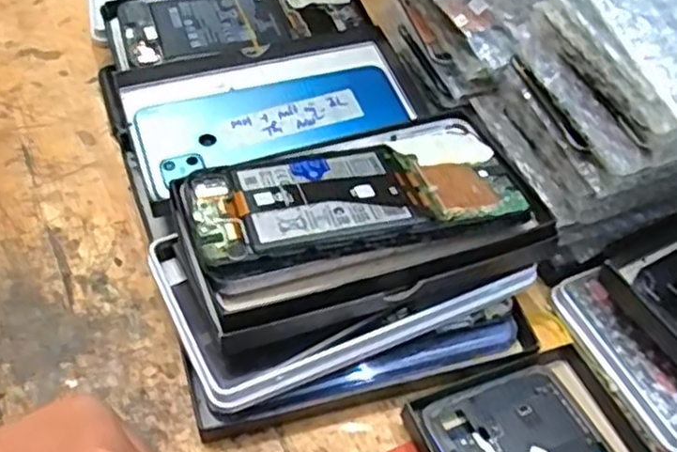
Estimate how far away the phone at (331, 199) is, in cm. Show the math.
Edge pixels: (188, 234), (503, 164)
Physical span across the line of sight: about 16.1 cm
Span in pixels = sqrt((503 - 188)^2 + (234 - 164)^2) = 323 px
Focal length: about 740 px
Distance = focal length * physical span / span in pixels = 740 * 16.1 / 323 = 36.9 cm
